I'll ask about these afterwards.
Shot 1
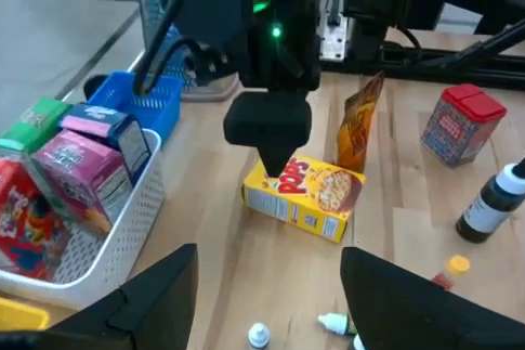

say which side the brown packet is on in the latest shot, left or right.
right
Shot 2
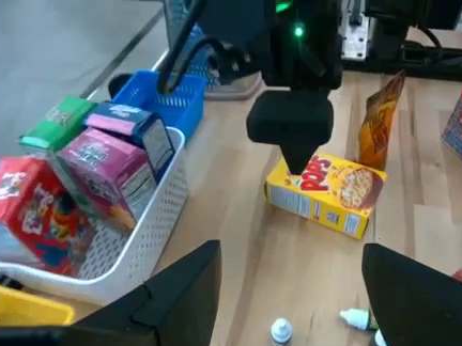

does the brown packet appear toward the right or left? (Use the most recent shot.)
right
